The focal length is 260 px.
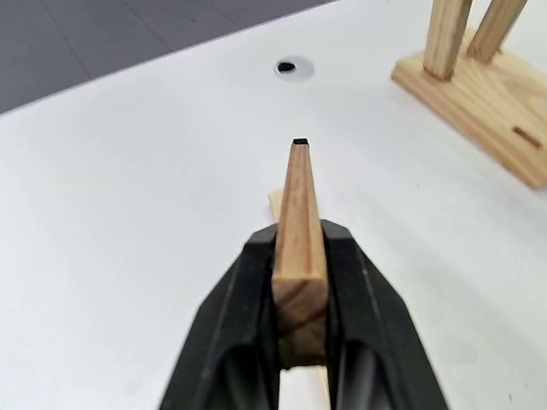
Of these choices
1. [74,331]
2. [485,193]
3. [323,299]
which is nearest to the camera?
[323,299]

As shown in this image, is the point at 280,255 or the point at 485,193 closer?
the point at 280,255

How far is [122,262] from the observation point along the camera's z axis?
242 millimetres

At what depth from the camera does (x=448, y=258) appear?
0.25m

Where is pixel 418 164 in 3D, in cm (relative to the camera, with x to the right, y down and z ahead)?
(15.4, -6.4, 30.9)

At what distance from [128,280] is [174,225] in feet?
0.21

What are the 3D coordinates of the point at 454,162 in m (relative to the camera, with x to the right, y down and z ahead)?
(0.198, -0.067, 0.310)

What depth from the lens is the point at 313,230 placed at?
0.238 feet

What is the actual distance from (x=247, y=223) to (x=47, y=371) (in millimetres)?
196

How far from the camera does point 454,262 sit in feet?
0.82

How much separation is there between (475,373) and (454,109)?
11.52 inches

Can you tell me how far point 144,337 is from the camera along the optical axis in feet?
0.70

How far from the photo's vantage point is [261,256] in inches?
2.78

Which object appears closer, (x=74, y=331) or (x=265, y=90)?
(x=74, y=331)

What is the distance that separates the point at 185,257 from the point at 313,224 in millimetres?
205

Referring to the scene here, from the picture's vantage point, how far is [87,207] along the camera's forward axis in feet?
0.88

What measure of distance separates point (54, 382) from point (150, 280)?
0.10 metres

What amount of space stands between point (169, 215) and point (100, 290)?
0.291 ft

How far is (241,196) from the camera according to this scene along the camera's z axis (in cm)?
28.2

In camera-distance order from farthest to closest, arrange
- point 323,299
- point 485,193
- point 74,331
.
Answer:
point 485,193, point 74,331, point 323,299

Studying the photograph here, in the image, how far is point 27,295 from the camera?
22.5cm

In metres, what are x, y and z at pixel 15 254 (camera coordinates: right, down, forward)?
(-0.258, 0.035, 0.243)
